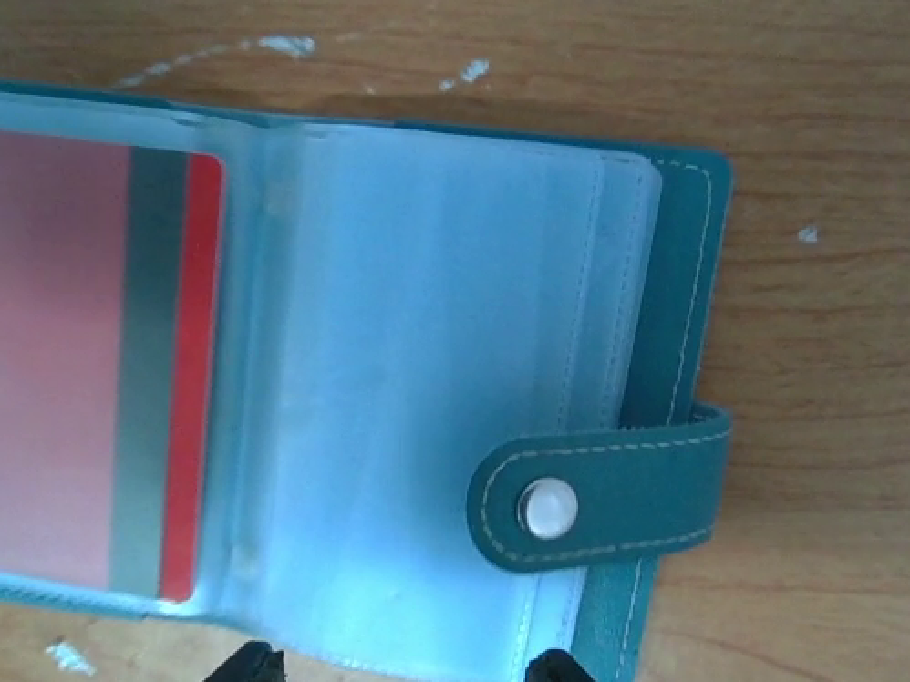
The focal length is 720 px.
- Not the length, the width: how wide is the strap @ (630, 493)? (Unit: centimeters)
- 2.1 centimeters
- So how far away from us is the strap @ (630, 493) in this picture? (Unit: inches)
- 4.3 inches
